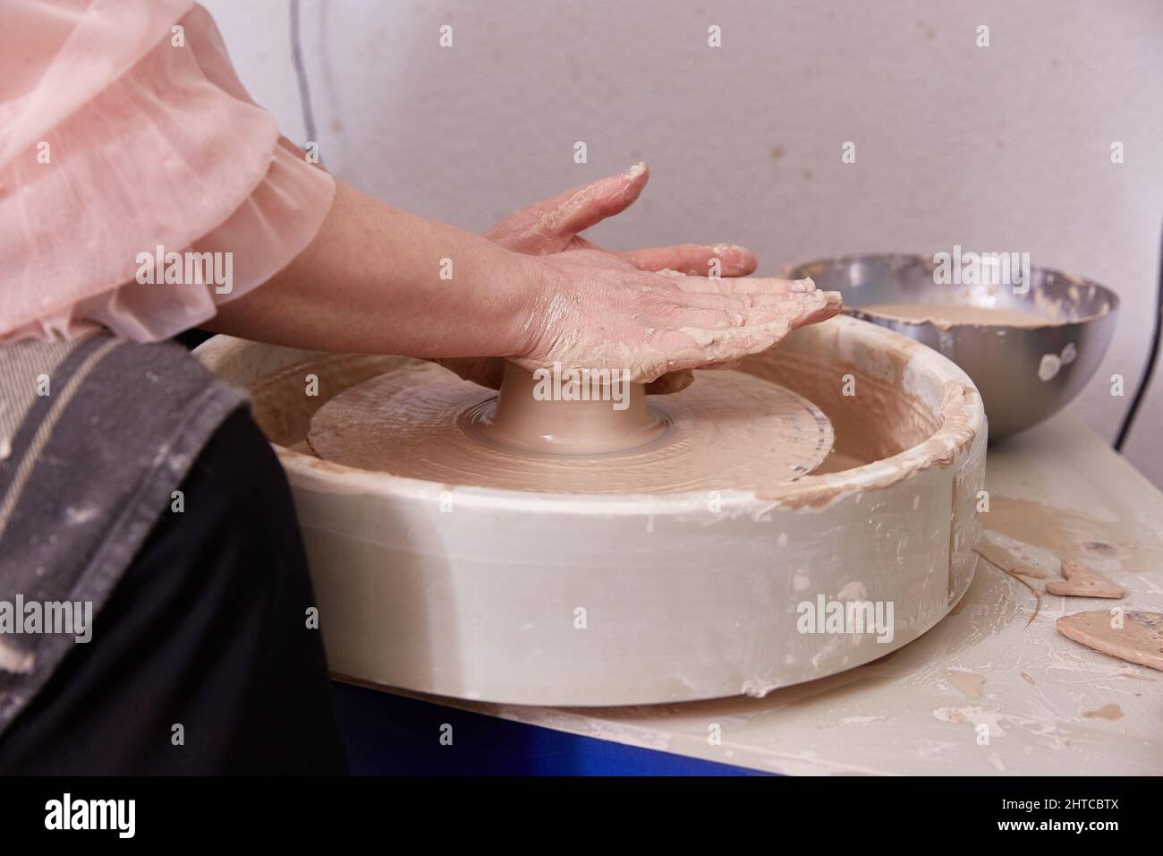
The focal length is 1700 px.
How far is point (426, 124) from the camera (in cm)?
154.9
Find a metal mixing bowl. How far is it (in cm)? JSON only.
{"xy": [989, 348], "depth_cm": 116.5}
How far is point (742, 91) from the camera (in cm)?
150.0
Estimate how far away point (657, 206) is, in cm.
155.6
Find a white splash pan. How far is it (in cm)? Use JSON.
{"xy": [639, 550], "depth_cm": 81.6}
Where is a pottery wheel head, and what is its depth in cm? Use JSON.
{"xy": [573, 430], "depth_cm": 100.8}
